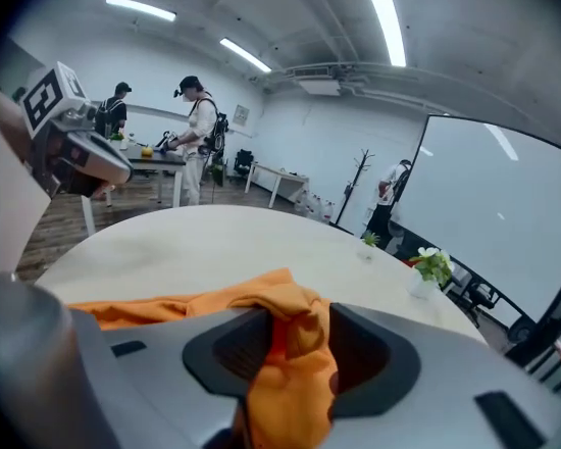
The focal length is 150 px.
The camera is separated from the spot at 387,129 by 7.5 ft.
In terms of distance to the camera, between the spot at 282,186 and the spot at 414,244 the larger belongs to the spot at 282,186.
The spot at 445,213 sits 2.0 ft from the camera.
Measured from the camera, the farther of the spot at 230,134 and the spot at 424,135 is the spot at 230,134.
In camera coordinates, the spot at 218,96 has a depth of 11.6 ft.
